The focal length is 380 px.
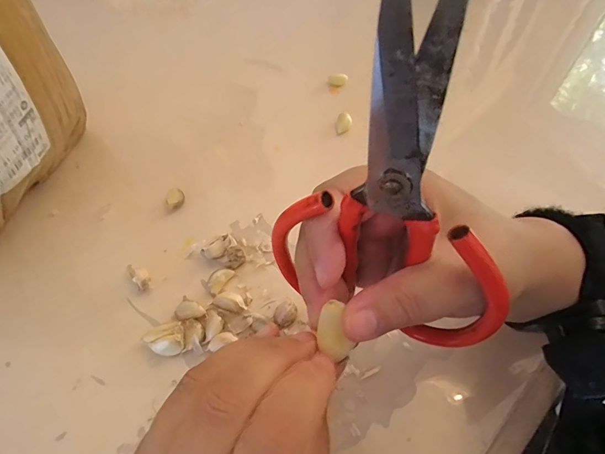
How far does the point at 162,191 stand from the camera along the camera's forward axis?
1.189 ft

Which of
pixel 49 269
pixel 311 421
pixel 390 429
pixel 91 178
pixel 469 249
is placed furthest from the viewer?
pixel 91 178

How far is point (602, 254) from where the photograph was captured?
207 mm

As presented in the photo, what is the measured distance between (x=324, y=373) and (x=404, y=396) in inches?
6.14

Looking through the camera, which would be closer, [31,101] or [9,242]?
[31,101]

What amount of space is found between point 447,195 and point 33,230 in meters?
0.36

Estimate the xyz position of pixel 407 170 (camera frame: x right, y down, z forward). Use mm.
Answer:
(34, -18, 123)

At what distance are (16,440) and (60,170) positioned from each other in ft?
0.80

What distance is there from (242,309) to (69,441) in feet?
0.46

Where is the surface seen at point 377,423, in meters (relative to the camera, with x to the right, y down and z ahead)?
(0.051, 0.133, 0.253)

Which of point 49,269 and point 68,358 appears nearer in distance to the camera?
point 68,358

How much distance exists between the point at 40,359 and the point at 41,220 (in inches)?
5.30

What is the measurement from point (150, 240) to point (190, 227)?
0.118 ft

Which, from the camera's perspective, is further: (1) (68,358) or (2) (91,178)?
(2) (91,178)

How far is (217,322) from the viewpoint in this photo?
0.28 metres

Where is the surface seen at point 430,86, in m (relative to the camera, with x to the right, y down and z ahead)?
(0.035, -0.038, 0.102)

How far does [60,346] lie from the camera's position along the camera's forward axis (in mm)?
287

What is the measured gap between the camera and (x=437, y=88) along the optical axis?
102 mm

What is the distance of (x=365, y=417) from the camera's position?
0.26 m

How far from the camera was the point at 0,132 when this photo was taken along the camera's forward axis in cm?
26.0

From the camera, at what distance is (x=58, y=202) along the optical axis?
361mm

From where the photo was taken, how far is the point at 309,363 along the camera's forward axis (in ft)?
0.44

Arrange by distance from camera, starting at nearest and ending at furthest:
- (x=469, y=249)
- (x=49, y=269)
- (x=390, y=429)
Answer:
(x=469, y=249)
(x=390, y=429)
(x=49, y=269)
